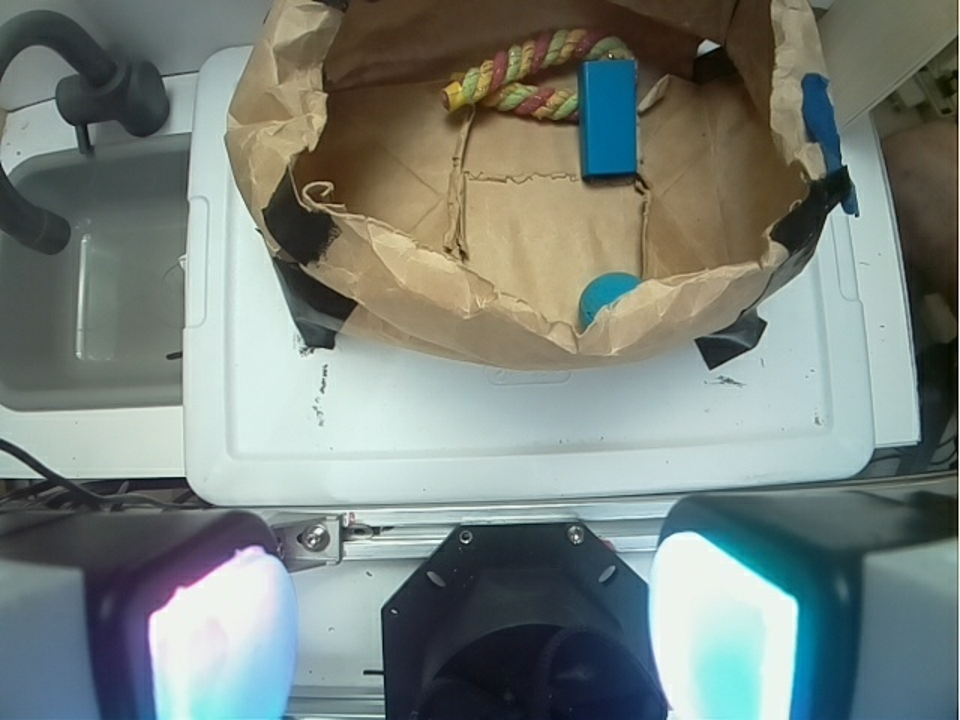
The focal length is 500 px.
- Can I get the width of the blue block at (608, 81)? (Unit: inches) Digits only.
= 1.3
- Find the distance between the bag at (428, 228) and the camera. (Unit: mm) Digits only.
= 290
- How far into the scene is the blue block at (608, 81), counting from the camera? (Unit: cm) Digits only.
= 26.5
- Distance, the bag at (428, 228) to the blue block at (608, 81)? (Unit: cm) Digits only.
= 12.8
